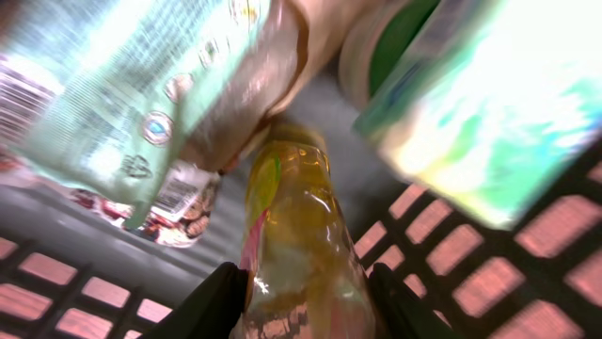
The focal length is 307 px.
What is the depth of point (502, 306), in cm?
11.9
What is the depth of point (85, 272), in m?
0.194
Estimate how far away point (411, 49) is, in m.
0.086
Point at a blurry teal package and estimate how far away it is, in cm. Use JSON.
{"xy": [489, 104], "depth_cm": 7.5}
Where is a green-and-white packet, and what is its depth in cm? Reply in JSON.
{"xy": [123, 86], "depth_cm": 10.9}
